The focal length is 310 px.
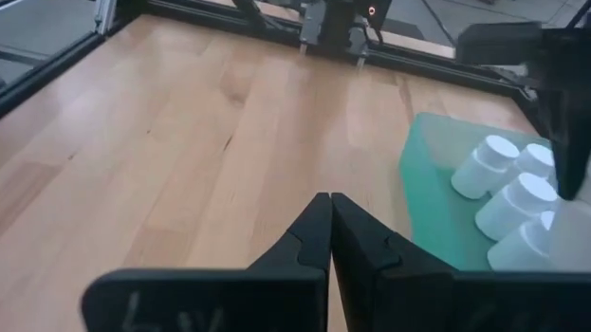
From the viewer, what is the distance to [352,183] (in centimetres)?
34.0

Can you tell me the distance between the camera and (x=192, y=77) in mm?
421

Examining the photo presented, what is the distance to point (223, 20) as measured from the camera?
20.79 inches

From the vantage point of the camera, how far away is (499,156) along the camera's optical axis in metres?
0.32

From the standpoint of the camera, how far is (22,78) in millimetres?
348

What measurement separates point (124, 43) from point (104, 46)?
1.07 inches

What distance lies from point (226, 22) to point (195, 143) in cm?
29.6

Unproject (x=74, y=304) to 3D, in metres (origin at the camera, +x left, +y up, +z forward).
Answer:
(0.148, -0.093, 0.206)

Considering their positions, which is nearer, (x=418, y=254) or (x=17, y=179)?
(x=418, y=254)

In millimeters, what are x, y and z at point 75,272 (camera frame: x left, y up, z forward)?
(158, -76, 220)

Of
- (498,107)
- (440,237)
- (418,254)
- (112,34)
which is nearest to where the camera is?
(418,254)

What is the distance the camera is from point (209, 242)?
0.26 m

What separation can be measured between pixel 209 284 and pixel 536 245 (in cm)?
30.9

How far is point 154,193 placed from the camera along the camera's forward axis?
28.1 centimetres

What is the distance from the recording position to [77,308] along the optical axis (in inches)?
8.06

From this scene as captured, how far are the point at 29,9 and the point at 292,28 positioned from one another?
7.882ft

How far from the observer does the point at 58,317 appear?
199 mm

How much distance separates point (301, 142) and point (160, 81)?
0.20 m

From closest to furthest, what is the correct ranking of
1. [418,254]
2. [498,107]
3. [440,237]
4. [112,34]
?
1. [418,254]
2. [440,237]
3. [112,34]
4. [498,107]

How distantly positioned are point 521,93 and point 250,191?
21.55 inches

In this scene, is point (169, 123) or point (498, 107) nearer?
point (169, 123)

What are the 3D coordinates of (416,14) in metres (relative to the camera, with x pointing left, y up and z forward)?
(-1.344, 1.675, 3.371)

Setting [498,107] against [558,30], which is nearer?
[558,30]
